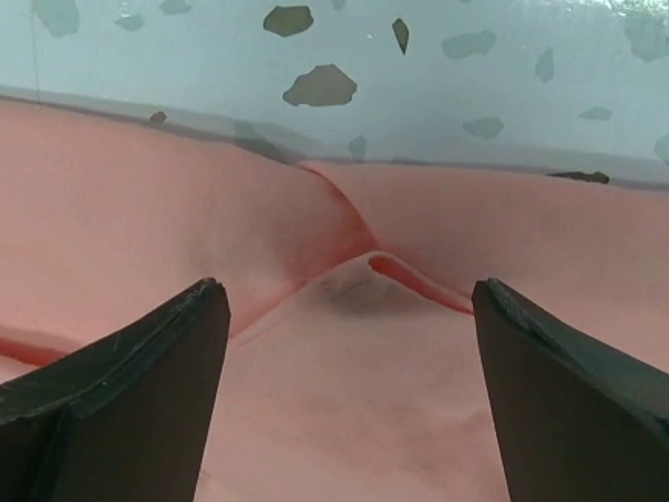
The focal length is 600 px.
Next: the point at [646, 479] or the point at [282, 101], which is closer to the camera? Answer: the point at [646, 479]
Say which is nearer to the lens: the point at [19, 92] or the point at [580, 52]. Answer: the point at [580, 52]
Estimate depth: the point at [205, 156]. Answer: 17.6 cm
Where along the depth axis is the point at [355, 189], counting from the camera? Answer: 17.3 cm
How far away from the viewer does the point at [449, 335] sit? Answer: 17.8 cm
